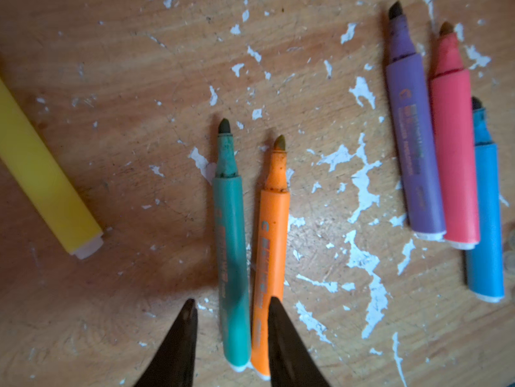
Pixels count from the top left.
> A caption banner slides in from one edge of the photo. From which edge, top or bottom, must it come to cover the green pen at pixel [226, 182] before the blue pen at pixel [483, 258]?
top
> To push the blue pen at pixel [483, 258] toward the gripper, which side of it should your hand go on, left or right, as seen from the camera?
right
> To stop the purple pen at pixel [406, 82] from being pushed sideways into the orange pen at pixel [275, 192], which side of the purple pen at pixel [406, 82] should a stopper go on, left or right, as the camera sees it?
left
> If the blue pen at pixel [483, 258] were pushed farther away from the gripper in the camera view, which side of the gripper would it end up on, right or left?
right
> If the next step is grabbing the purple pen at pixel [406, 82], which way, right or left in the camera image, should the gripper head?
right
